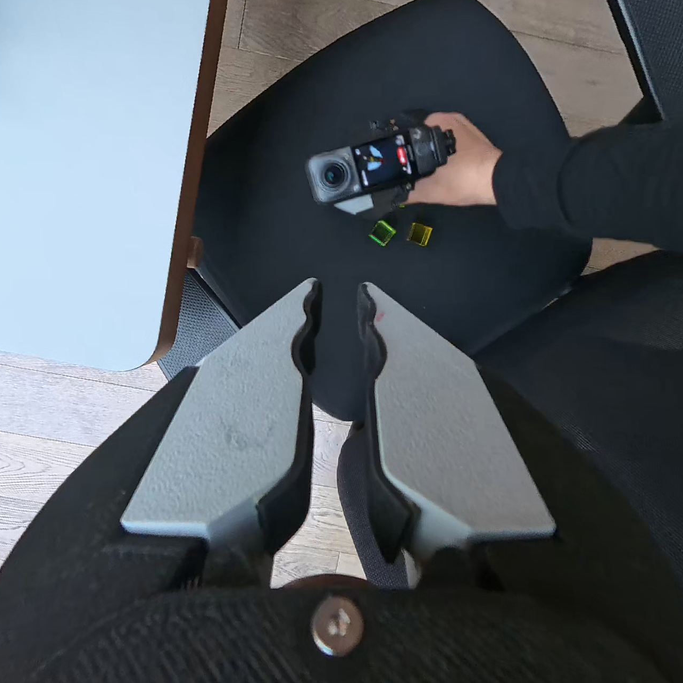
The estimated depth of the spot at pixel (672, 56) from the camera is 377 millimetres.
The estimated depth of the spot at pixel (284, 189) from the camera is 562 millimetres.
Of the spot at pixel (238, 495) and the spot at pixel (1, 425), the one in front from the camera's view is the spot at pixel (238, 495).
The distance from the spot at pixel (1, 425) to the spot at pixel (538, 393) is 1225 millimetres.
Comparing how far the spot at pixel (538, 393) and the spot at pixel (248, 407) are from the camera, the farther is the spot at pixel (538, 393).
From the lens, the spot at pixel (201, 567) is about 62 millimetres away.
